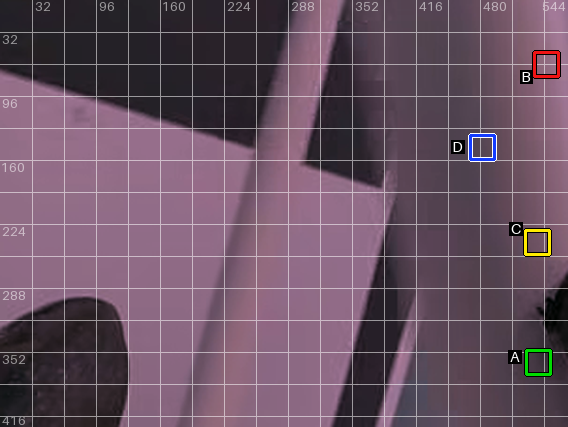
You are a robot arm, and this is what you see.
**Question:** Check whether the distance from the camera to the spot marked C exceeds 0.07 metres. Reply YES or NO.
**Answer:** YES

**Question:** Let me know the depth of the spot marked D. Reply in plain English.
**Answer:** Approximately 0.102 metres.

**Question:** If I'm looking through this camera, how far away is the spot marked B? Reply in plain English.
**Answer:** It's about 0.102 metres away.

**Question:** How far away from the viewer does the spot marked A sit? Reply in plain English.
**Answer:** Approximately 0.101 metres.

